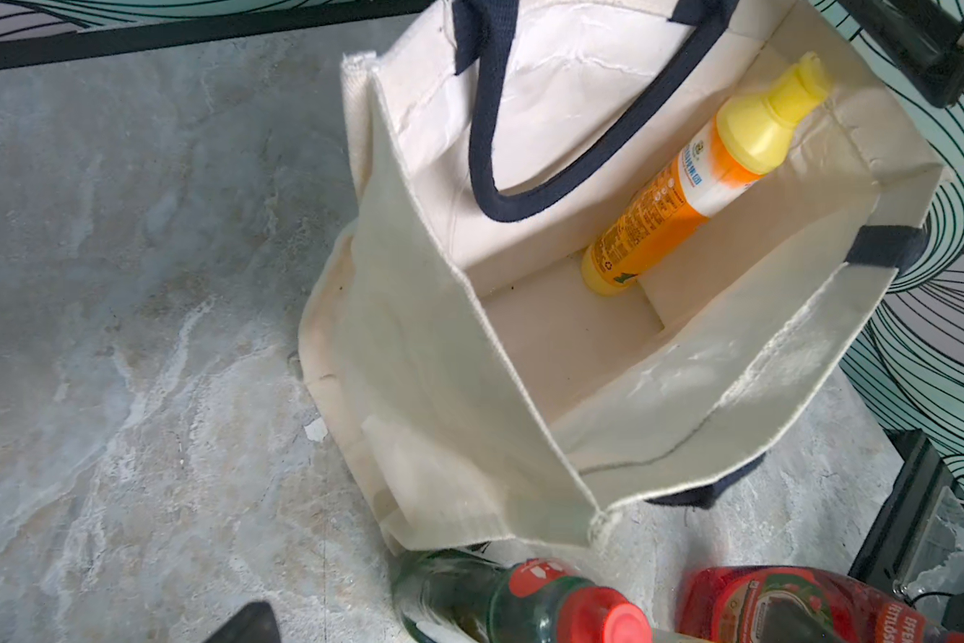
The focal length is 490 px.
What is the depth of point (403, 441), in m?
0.24
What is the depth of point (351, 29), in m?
0.47
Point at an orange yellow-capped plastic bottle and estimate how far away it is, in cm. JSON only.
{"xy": [741, 144], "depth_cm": 32.5}
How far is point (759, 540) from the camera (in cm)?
46.8
